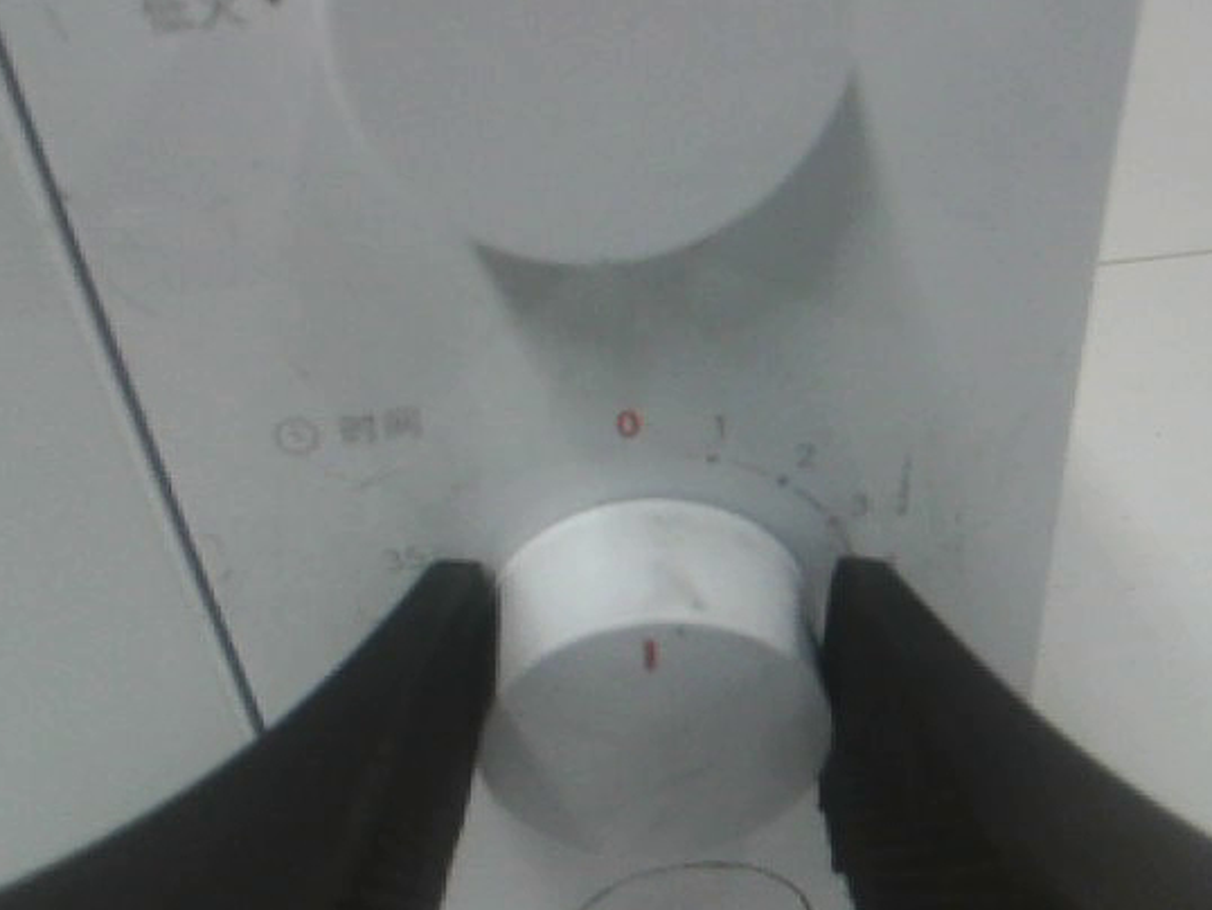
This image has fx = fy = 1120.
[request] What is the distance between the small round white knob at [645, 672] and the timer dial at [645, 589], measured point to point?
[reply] About 0.8 cm.
